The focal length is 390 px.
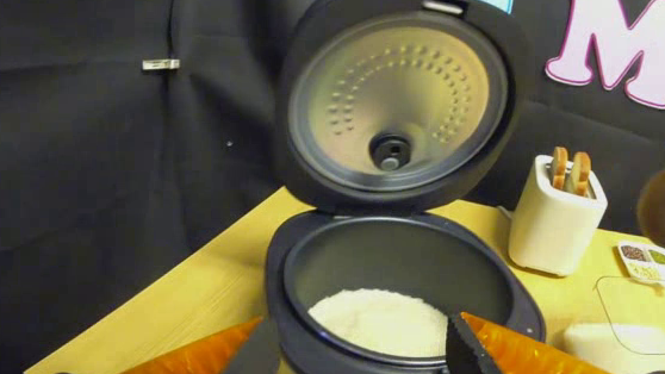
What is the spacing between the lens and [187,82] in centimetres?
90.5

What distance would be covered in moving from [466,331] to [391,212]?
0.265m

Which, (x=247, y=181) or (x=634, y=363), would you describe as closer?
(x=634, y=363)

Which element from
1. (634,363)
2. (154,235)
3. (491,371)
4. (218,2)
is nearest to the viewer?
(491,371)

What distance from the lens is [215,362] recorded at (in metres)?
0.113

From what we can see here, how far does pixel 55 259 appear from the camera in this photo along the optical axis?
67.4 centimetres

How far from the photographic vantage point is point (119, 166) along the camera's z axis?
2.676ft

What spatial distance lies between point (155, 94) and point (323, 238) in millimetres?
737

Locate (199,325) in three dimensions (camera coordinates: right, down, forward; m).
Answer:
(-0.154, 0.183, 0.393)

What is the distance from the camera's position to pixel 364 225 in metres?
0.379

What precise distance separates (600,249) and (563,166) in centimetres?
28.2

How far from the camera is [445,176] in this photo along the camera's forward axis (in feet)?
1.275

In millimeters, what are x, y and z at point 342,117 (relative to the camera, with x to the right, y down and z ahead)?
(9, -71, 339)

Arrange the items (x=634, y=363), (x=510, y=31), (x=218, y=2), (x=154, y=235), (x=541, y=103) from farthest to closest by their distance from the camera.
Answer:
(x=154, y=235) > (x=218, y=2) > (x=541, y=103) > (x=634, y=363) > (x=510, y=31)

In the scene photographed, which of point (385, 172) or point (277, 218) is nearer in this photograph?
point (385, 172)

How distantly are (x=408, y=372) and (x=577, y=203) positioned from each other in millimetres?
424

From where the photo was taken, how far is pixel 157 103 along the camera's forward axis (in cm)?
87.4

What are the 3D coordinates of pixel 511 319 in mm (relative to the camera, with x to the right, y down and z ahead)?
(139, 124, 263)

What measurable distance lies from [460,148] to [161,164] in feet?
2.707

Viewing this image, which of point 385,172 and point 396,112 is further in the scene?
point 385,172

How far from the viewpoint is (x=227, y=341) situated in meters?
0.128

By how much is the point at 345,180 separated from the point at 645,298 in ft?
1.928

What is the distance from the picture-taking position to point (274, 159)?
34.7cm
